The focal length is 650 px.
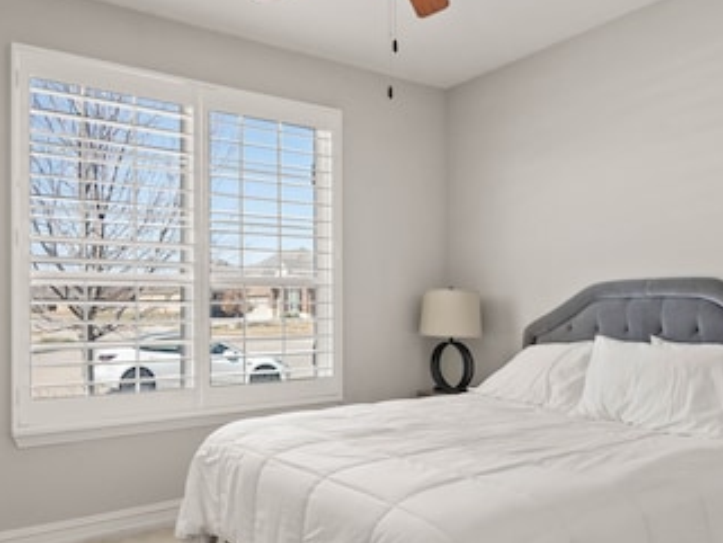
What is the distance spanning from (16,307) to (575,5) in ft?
10.4

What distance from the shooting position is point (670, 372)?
270 cm

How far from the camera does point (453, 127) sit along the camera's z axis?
187 inches

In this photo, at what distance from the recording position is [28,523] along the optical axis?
291 cm

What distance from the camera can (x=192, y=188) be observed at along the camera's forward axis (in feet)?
11.5

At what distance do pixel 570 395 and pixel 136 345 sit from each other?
2164 mm

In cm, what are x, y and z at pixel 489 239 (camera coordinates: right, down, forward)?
(84, -20, 442)

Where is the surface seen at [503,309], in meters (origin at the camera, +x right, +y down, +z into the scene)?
(0.91, 0.26, 4.29)

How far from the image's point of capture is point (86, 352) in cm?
310

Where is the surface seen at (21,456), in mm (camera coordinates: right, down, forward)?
(-1620, 879, 2929)

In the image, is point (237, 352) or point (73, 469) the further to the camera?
point (237, 352)

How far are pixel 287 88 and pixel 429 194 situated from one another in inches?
50.6

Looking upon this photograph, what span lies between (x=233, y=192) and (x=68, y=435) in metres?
1.56

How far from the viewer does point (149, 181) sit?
3.35m

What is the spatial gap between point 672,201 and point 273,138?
7.16 feet

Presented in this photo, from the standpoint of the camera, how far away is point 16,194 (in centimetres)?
296

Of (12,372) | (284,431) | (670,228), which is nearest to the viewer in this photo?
(284,431)

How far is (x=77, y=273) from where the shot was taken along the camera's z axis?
10.1 feet

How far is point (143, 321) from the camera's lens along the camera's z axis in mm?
3295

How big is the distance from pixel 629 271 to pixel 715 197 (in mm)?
557

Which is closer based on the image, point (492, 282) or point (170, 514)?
point (170, 514)

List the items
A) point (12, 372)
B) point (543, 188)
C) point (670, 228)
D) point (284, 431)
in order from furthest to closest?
point (543, 188), point (670, 228), point (12, 372), point (284, 431)

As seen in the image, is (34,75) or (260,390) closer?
(34,75)
